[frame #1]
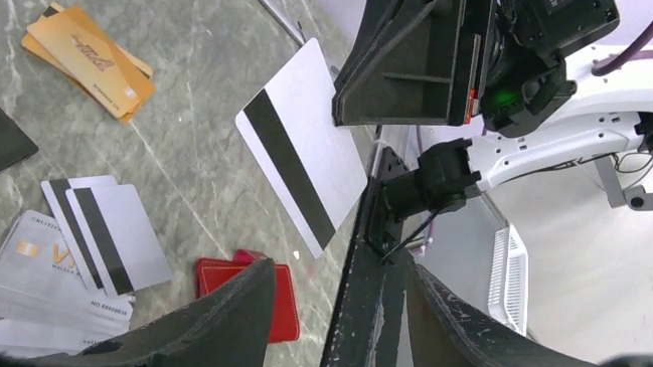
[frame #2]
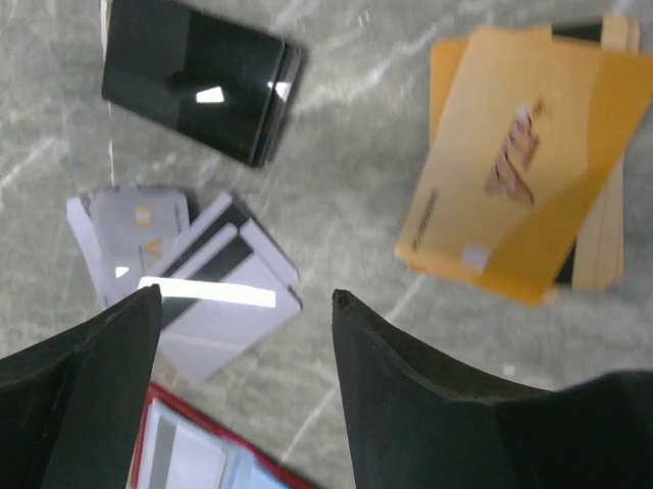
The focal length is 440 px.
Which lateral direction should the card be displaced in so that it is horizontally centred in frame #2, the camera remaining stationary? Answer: Left.
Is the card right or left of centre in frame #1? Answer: Left.
